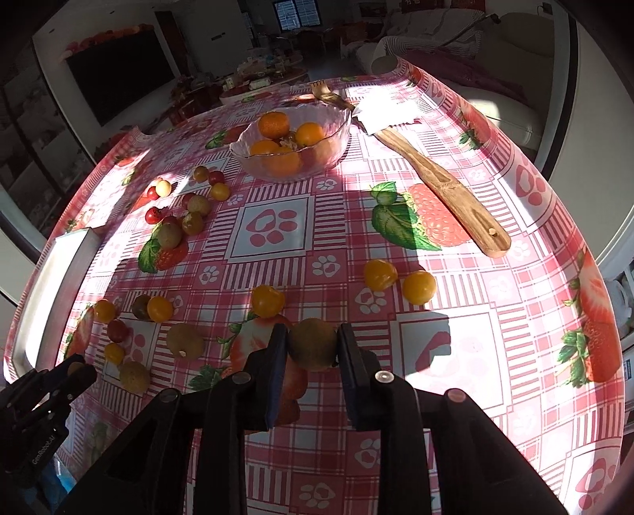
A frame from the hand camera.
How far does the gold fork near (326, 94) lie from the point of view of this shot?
37.3 cm
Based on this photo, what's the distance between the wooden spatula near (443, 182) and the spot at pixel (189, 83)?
424.1 cm
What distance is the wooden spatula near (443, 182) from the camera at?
18.1 cm
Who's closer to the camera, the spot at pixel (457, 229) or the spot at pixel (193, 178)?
the spot at pixel (457, 229)
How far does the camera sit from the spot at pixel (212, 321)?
16.4 cm
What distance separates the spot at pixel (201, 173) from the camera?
27.0 cm
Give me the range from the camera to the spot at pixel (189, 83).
260.5 cm
